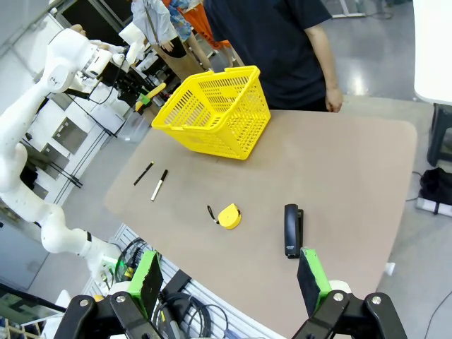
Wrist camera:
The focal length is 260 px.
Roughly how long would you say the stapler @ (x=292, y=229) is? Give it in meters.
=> ~0.118 meters
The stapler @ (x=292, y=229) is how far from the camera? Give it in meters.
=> ~0.527 meters
